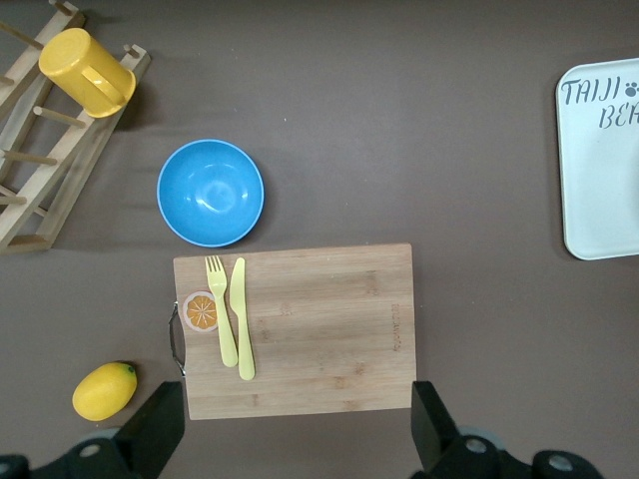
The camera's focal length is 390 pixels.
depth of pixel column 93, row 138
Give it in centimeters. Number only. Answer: 51.5
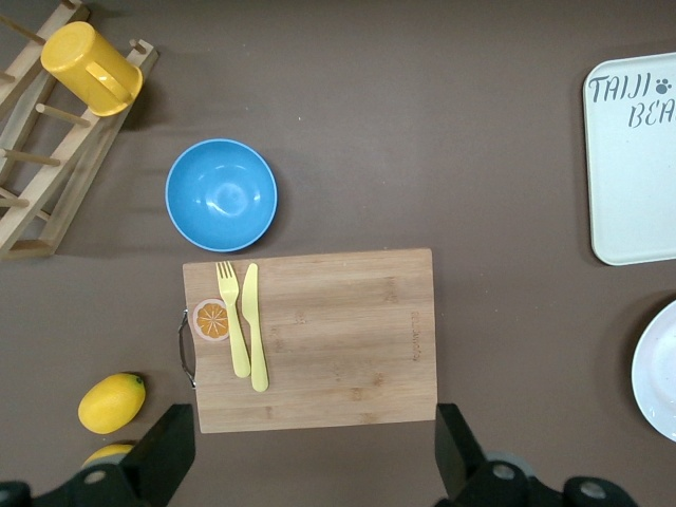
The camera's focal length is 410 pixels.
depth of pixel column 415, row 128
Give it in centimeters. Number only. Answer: 53.4
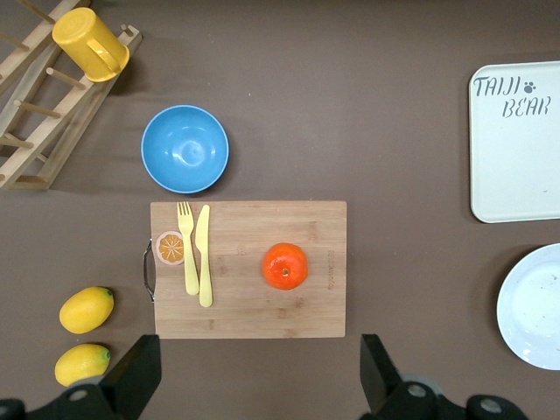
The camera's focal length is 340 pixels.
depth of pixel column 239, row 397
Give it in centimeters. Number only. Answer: 60.4
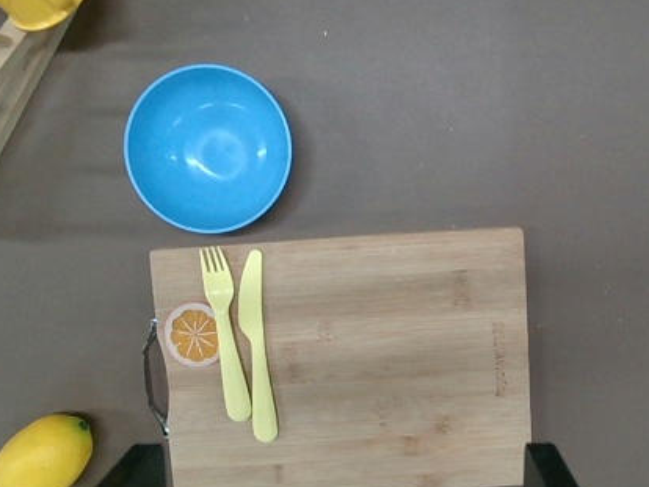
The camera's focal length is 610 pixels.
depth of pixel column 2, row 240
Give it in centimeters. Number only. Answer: 57.7
